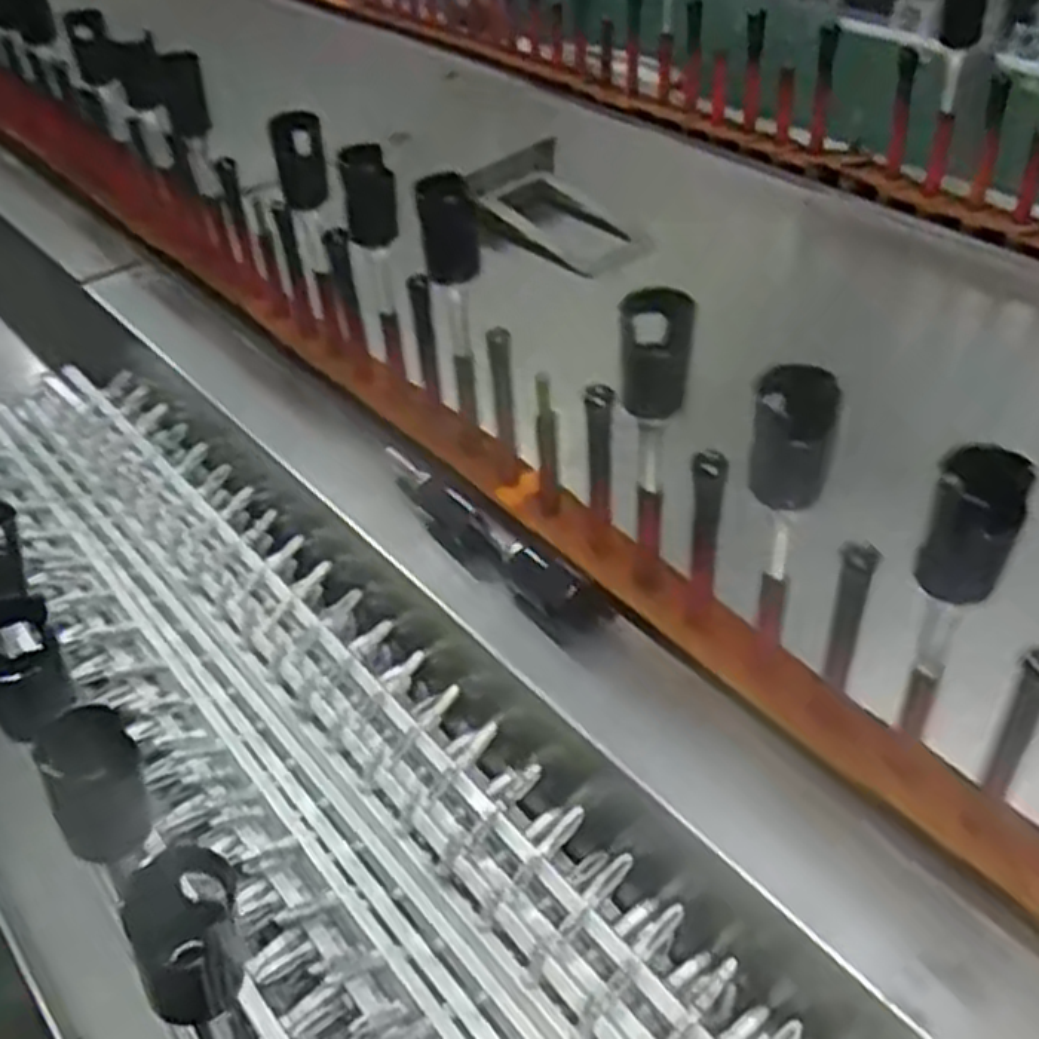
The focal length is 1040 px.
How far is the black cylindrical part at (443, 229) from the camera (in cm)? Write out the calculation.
Edge pixels: (441, 173), (458, 285)
True size ≈ 8.1 cm
Size in pixels = √((458 − 441)² + (285 − 173)²) = 113 px
Distance from the camera = focal length × true size ÷ size in pixels = 1040 × 8.1 ÷ 113 = 74.5 cm
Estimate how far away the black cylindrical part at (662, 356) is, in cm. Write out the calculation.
Edge pixels: (657, 286), (657, 421)
True size ≈ 8.0 cm
Size in pixels = 421 − 286 = 135 px
Distance from the camera = focal length × true size ÷ size in pixels = 1040 × 8.0 ÷ 135 = 61.6 cm
